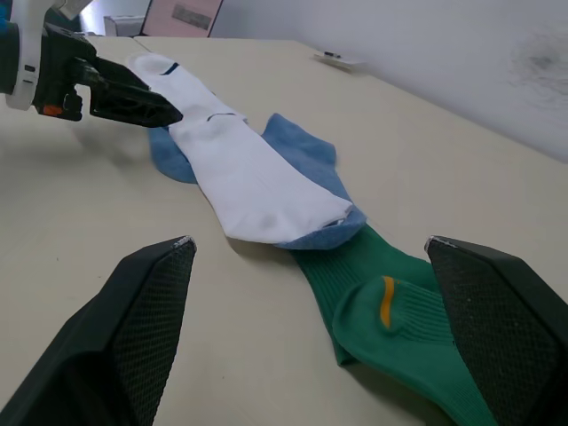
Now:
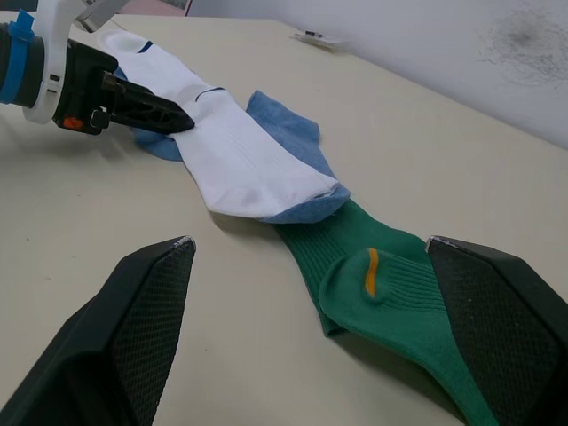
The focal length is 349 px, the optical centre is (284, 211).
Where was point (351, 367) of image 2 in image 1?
[364, 400]
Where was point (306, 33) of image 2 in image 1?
[325, 54]
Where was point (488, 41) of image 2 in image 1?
[508, 63]
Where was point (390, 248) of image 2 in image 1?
[406, 276]
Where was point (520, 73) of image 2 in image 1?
[541, 96]
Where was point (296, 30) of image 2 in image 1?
[316, 51]
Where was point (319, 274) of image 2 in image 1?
[333, 301]
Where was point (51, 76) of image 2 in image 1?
moved
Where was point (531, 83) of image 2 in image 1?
[553, 106]
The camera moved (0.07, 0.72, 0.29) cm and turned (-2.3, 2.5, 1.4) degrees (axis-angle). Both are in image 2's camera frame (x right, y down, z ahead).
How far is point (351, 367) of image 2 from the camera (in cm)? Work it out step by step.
In image 1: (364, 400)
Lens distortion: small
With the camera's turn undone = (364, 400) rotated by (2.3, -2.5, -1.4) degrees = (351, 379)
Shift in y = 379 - 367 = 12 px
Pixels from centre = 379 - 211 = 168 px
Depth = (focal length * move down - pixels from centre * move ahead) / shift = (349 * 0.72 - 168 * 0.29) / 12 = (251.28 - 48.72) / 12 = 202.56 / 12 = 16.9 cm
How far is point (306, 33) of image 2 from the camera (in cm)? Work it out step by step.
In image 1: (325, 54)
Lens distortion: small
With the camera's turn undone = (325, 54) rotated by (2.3, -2.5, -1.4) degrees = (306, 37)
Shift in y = 37 - 33 = 4 px, too small to triangulate
Depth ≈ 70.3 cm
